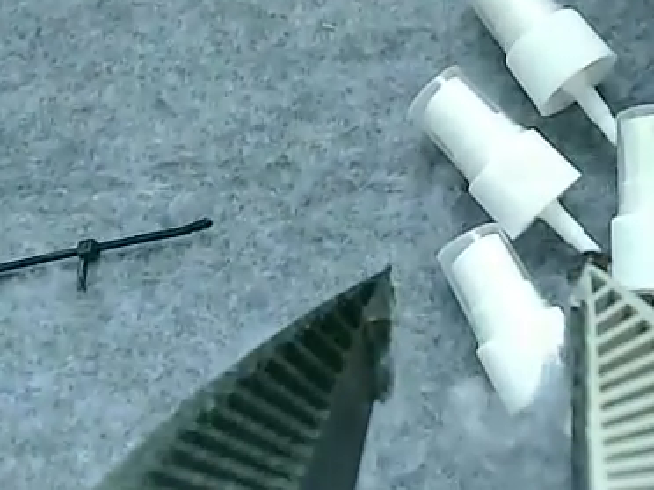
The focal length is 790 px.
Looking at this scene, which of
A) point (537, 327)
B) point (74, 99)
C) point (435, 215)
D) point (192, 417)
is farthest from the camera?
point (74, 99)

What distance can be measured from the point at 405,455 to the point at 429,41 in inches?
4.19

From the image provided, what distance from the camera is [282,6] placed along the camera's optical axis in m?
0.22

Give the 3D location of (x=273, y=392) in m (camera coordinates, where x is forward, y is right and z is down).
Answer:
(0.107, -0.007, 0.019)

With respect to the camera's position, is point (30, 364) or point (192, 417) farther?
point (30, 364)

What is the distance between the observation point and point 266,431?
0.10 meters

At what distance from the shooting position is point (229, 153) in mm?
217

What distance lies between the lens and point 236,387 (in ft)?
0.35

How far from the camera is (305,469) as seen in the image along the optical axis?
3.72 inches

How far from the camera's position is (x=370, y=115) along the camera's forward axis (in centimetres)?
21.0

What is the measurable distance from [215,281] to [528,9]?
105mm

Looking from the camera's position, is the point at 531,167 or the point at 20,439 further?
the point at 20,439

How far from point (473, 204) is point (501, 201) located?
18 mm

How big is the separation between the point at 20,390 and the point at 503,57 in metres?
0.15

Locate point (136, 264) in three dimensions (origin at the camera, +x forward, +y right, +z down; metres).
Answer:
(0.218, -0.050, 0.005)

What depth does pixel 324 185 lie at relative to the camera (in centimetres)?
20.9

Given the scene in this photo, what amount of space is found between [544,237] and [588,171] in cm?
2.0

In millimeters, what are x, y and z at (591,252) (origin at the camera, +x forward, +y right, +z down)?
(184, 63, 2)

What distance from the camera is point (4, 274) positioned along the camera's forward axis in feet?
0.74

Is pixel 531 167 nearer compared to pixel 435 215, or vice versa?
pixel 531 167

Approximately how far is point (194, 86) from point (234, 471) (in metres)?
0.15

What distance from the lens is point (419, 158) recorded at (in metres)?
0.20

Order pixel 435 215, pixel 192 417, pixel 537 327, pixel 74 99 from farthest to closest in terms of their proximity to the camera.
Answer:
pixel 74 99, pixel 435 215, pixel 537 327, pixel 192 417
